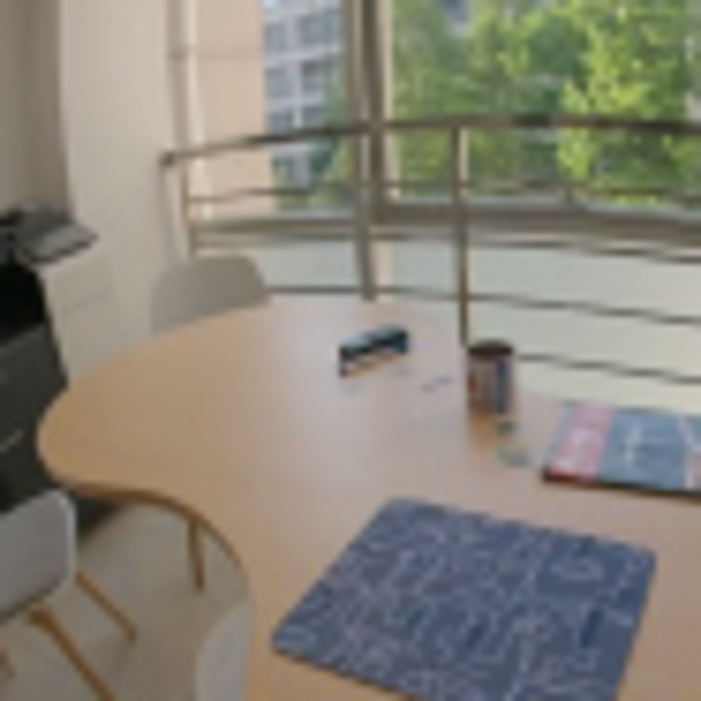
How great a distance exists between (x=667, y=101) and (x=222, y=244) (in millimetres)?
1988

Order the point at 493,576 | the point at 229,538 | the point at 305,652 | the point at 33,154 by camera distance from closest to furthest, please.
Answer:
the point at 305,652 → the point at 493,576 → the point at 229,538 → the point at 33,154

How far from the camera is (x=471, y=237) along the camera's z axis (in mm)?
2312

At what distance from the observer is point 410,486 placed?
2.510 feet

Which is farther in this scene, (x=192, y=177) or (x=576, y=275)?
(x=192, y=177)

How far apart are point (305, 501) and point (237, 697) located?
2.908ft

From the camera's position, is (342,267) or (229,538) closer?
(229,538)

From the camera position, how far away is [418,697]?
0.464 metres

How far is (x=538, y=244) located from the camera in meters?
2.167

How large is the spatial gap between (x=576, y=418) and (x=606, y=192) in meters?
1.421

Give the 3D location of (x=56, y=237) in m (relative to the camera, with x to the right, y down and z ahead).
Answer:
(-0.992, -0.418, 2.022)

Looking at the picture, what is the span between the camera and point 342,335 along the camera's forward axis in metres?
1.323

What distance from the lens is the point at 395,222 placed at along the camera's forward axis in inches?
98.99

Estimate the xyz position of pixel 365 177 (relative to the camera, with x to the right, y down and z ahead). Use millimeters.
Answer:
(34, -668, 2480)

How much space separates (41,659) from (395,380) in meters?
1.361

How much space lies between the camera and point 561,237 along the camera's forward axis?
214.8 centimetres

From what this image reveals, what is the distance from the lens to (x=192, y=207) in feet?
9.772

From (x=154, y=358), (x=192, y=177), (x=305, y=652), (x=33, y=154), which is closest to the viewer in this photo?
(x=305, y=652)

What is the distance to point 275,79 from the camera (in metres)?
2.748

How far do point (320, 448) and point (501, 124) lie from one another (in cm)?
157.4

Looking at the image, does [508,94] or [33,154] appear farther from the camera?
[33,154]

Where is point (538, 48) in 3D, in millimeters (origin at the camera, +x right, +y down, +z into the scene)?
(565, -1057, 2019)

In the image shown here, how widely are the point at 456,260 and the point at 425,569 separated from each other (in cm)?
180.4
